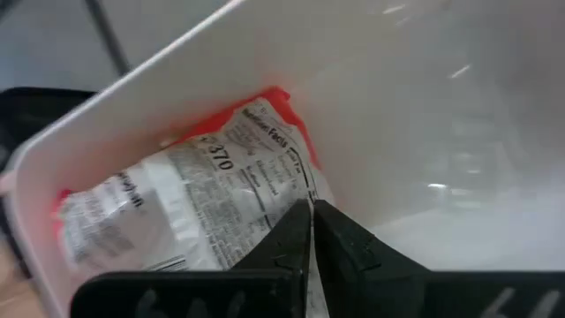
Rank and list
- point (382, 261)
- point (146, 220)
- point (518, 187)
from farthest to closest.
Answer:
point (518, 187)
point (146, 220)
point (382, 261)

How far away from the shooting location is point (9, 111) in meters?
0.167

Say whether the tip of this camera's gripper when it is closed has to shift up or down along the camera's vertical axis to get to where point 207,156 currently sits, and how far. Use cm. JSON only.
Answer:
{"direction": "up", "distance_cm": 2.1}

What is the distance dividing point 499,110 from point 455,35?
36mm

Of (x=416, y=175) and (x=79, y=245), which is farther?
(x=416, y=175)

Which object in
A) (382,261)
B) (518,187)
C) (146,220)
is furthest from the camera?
(518,187)

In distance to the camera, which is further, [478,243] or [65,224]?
[478,243]

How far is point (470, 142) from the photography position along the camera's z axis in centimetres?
12.3

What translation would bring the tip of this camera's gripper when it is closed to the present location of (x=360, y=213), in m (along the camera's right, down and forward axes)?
(0.028, 0.007, 0.033)

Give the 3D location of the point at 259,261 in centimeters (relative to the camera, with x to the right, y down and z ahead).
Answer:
(-0.5, 2.1, 6.2)

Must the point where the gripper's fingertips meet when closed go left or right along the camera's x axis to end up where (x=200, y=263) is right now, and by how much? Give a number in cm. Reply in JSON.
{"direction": "left", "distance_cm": 4.0}

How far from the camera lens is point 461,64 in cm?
11.8

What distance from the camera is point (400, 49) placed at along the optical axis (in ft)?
0.400

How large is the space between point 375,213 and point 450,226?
0.110ft

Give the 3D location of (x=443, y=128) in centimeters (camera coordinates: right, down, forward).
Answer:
(7.0, -1.5, 12.5)

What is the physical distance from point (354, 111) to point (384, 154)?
0.080 ft

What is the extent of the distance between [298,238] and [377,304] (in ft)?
0.087

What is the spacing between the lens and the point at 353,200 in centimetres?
14.3

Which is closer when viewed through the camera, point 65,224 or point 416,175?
point 65,224

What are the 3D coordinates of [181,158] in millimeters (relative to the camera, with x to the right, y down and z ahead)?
(-38, -1, 105)

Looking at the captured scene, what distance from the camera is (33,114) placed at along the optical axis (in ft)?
0.578

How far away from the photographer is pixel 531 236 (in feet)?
0.398

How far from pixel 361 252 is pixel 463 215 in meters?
0.090

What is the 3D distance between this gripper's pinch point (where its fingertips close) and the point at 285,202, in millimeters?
11

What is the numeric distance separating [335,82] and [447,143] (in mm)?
57

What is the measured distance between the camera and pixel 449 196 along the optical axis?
13.0 cm

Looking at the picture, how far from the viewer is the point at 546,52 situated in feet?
0.360
